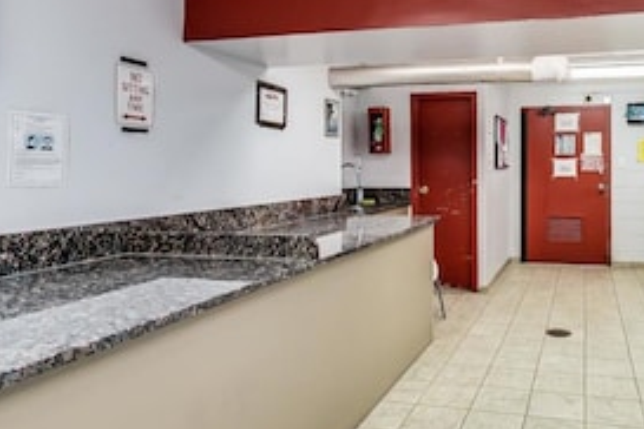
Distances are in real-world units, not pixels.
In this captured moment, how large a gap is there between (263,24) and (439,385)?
2.13 m

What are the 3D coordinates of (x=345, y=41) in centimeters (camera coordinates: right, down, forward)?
(14, -83, 254)

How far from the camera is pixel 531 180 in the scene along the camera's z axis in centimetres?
627

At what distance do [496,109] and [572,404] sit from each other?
145 inches

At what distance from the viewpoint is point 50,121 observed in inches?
85.8

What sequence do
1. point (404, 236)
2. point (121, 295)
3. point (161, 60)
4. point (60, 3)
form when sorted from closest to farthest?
point (121, 295)
point (60, 3)
point (161, 60)
point (404, 236)

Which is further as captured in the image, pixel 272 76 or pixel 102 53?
pixel 272 76

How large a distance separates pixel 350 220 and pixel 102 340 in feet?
7.54

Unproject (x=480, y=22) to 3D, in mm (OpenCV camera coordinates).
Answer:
(668, -806, 2084)

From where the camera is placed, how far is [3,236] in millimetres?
2064

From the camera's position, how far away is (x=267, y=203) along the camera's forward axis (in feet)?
11.1

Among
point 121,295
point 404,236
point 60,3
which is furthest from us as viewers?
point 404,236

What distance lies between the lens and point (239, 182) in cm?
315

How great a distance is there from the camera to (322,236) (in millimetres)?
2771

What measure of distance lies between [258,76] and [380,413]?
6.46ft

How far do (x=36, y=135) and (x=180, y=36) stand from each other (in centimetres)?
87

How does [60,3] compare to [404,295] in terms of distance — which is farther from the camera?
[404,295]

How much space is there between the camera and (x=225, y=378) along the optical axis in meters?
1.84

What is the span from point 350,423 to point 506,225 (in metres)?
4.16

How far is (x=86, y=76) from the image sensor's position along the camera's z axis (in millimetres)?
2304

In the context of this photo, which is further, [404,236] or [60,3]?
[404,236]

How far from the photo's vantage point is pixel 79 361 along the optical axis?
1394 mm

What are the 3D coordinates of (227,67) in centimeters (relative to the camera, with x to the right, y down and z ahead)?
(-44, -80, 302)
